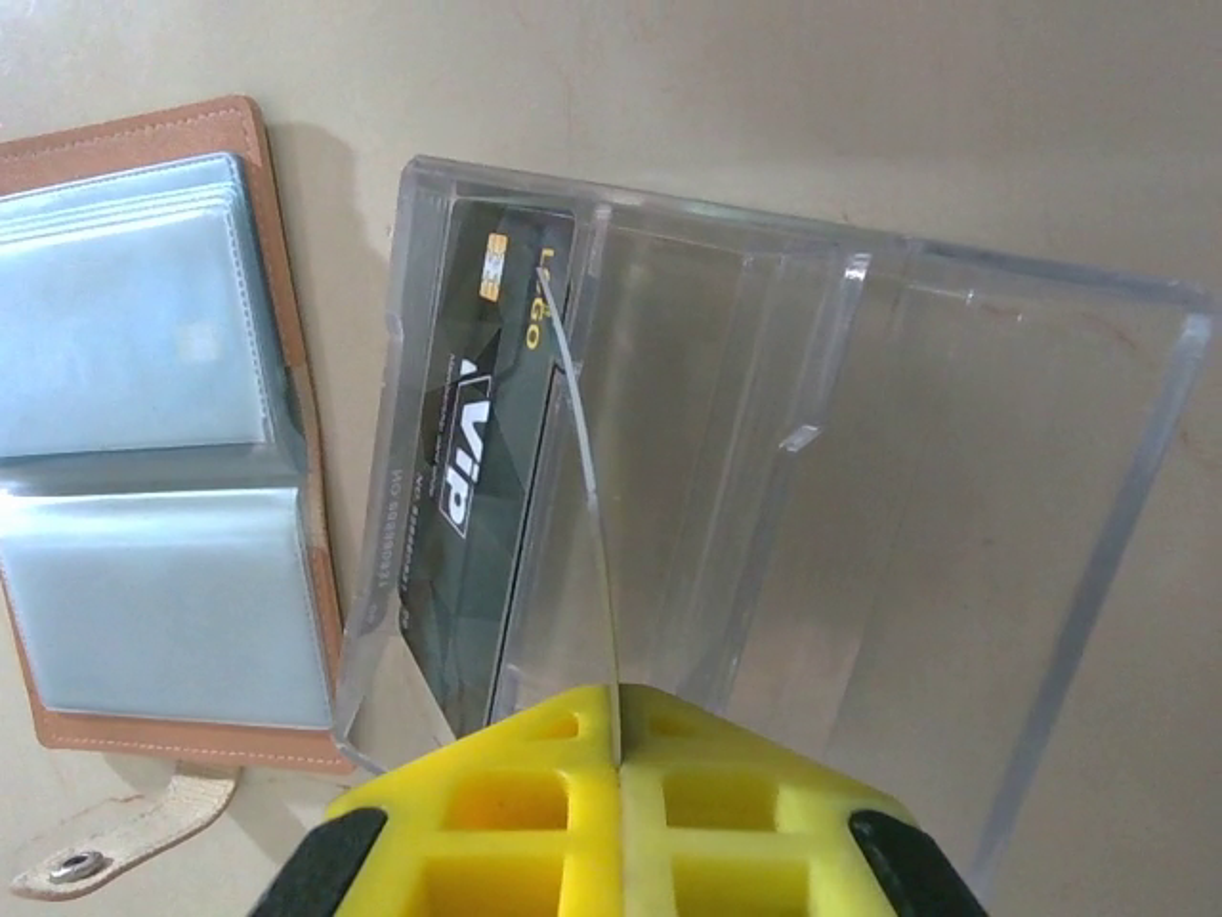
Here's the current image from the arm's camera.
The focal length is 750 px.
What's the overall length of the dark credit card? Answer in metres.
0.11 m
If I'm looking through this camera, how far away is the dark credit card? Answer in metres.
0.14 m
